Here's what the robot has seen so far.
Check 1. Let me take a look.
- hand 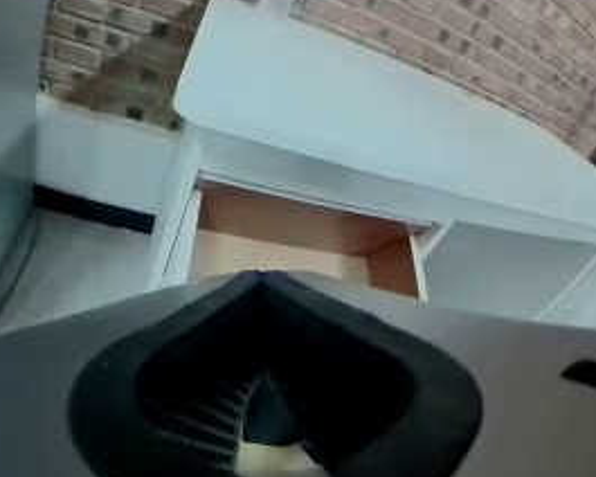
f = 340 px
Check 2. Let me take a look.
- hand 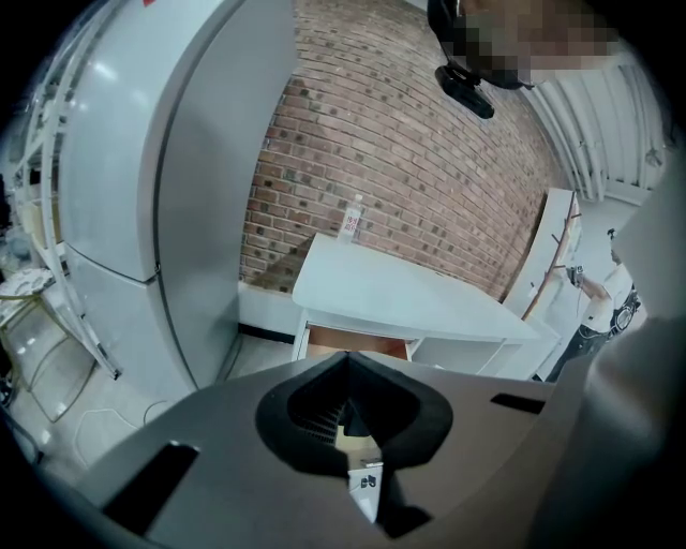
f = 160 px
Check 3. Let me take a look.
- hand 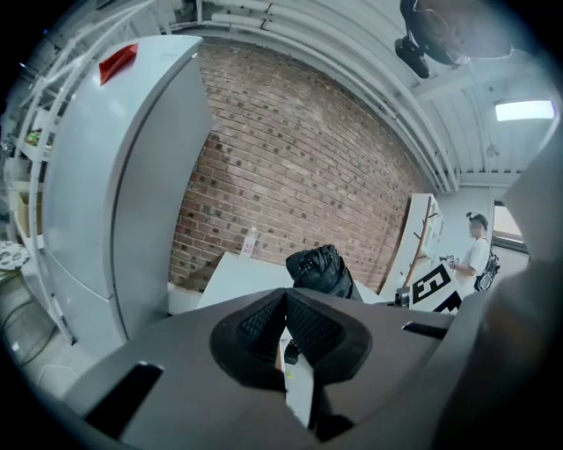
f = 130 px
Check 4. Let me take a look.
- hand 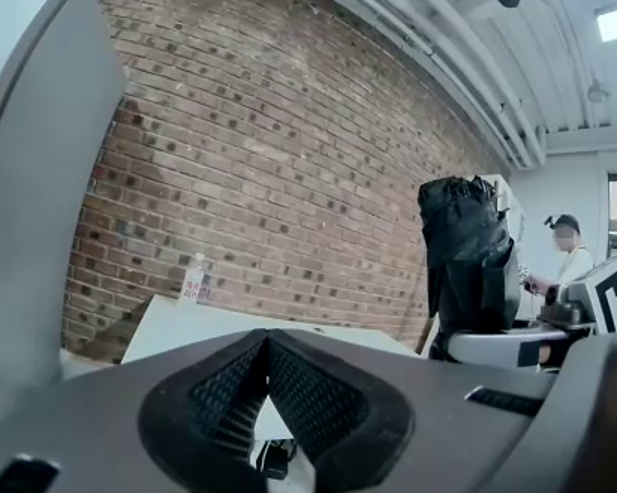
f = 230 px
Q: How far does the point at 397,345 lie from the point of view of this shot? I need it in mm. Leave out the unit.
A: 1144
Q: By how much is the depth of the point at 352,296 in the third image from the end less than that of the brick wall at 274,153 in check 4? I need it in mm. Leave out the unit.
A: 580
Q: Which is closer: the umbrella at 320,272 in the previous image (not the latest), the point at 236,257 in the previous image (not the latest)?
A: umbrella at 320,272 in the previous image (not the latest)
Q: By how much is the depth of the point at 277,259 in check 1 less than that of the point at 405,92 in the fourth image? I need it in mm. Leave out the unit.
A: 767
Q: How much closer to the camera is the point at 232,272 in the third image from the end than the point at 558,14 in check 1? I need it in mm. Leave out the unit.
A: 133
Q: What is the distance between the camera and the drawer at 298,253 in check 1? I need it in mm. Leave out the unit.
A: 476
